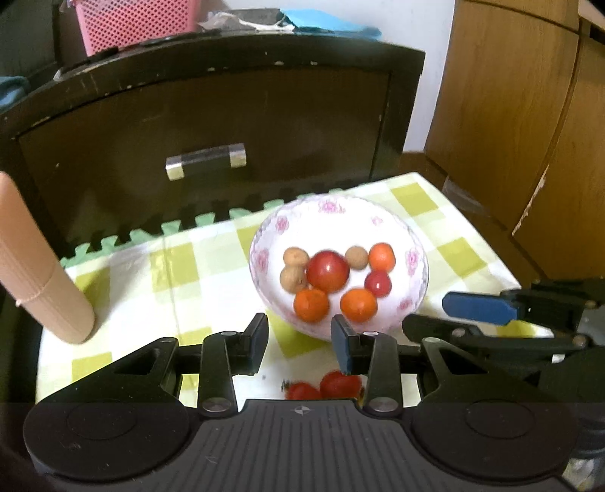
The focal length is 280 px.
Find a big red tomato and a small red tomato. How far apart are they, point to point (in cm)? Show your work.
Big red tomato: pixel (328, 270), depth ≈ 26.0 cm
Small red tomato: pixel (377, 282), depth ≈ 27.0 cm
Gap across the image ≈ 5.1 cm
Depth gap = 27.0 − 26.0 = 1.0 cm
Distance = √(gap across the image² + depth gap²) = √(5.1² + 1.0²) = 5.2 cm
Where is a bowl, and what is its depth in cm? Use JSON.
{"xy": [316, 223], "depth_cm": 33.6}
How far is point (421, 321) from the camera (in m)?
0.15
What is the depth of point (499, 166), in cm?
62.0
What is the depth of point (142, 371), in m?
0.08
